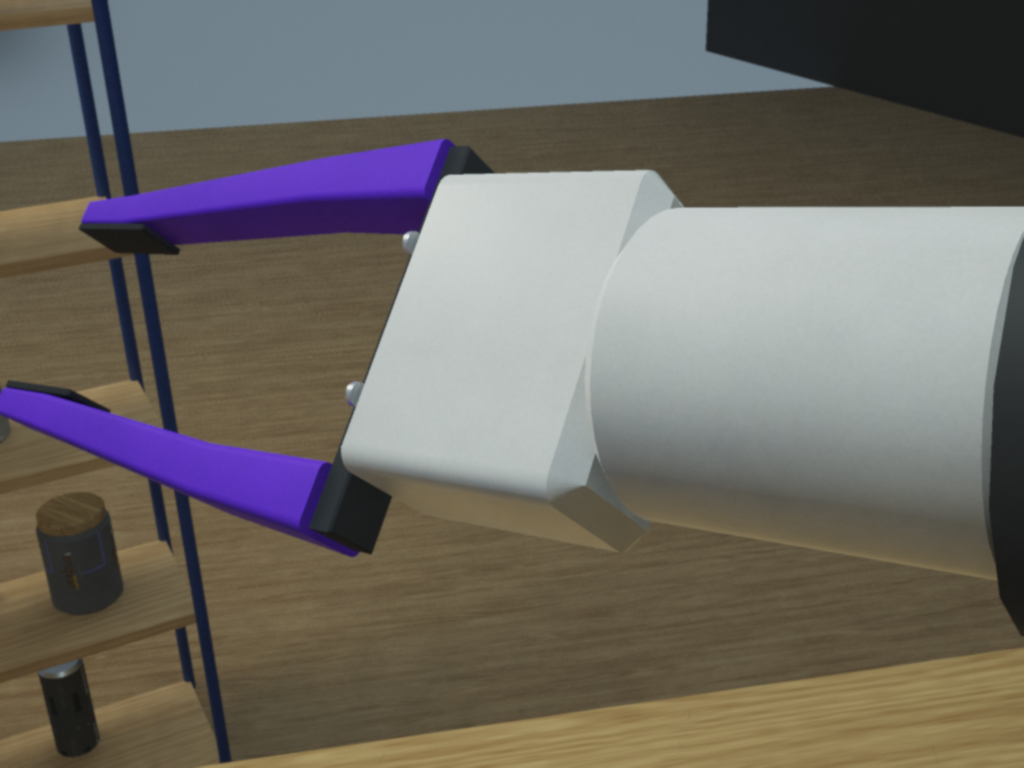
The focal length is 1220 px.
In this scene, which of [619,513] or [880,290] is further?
[619,513]

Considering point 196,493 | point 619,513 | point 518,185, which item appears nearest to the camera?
point 619,513

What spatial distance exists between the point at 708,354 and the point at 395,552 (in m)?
1.80

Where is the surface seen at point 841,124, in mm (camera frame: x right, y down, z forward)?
(1162, -915, 4301)

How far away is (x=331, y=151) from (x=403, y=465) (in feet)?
13.25

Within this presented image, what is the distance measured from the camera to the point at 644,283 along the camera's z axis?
195 millimetres

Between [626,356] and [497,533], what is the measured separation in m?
1.82

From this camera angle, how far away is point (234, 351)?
8.772 ft

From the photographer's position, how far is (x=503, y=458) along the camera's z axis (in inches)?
8.26

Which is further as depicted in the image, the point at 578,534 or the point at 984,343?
the point at 578,534

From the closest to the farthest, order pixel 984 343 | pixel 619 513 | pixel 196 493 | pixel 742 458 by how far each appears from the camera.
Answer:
pixel 984 343
pixel 742 458
pixel 619 513
pixel 196 493

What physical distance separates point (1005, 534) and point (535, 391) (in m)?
0.08

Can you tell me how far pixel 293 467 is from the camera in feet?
0.81

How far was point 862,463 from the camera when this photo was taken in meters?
0.17

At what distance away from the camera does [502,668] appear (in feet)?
5.55

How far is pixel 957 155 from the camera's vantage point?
3.92 meters

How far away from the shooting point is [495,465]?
0.21 metres

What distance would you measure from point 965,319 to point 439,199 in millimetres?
115

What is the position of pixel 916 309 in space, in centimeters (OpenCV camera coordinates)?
(5.6, -1.0, 16.8)

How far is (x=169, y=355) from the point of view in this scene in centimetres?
266.2

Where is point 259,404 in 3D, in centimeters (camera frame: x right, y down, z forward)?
(-50.5, 4.1, 244.0)

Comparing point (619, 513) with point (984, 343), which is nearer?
point (984, 343)

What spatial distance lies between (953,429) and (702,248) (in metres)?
0.05
